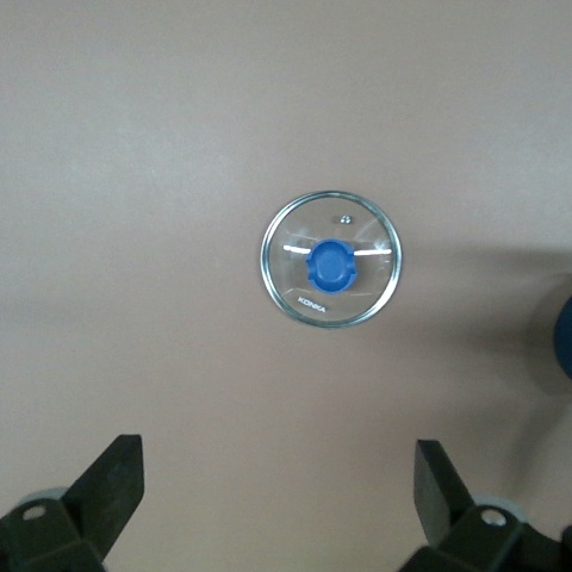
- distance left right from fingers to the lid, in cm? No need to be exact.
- Right by 4 cm.
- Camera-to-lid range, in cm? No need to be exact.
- About 52 cm.
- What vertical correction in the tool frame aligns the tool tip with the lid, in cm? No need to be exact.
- Up by 7 cm.
